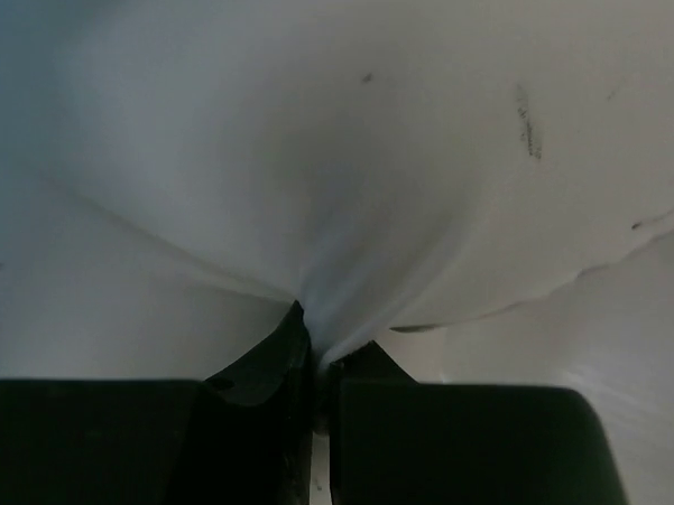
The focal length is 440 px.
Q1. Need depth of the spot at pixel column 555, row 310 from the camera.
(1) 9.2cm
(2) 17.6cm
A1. (2)

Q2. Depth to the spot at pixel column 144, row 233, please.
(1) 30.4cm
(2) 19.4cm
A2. (2)

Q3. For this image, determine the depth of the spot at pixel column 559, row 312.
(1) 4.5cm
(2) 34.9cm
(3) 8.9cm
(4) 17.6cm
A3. (4)

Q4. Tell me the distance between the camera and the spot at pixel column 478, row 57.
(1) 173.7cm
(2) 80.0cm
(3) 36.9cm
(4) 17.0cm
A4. (4)

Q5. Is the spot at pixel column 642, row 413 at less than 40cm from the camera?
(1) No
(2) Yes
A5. (2)

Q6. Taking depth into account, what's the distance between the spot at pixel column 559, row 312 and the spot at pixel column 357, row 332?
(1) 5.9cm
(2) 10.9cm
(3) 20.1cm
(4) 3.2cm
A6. (2)

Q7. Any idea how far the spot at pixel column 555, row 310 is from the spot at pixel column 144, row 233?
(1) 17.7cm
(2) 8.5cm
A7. (1)

